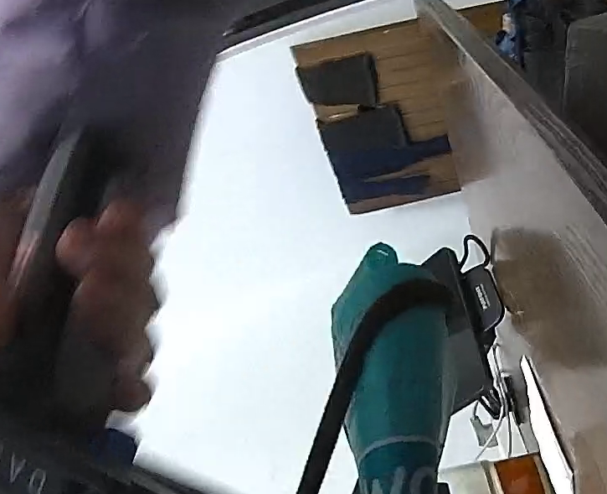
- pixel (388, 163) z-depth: 53.4 inches.
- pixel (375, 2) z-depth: 51.2 inches.
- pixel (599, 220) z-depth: 8.8 inches.
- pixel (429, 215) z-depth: 56.5 inches.
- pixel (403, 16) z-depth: 50.5 inches.
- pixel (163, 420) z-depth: 52.2 inches.
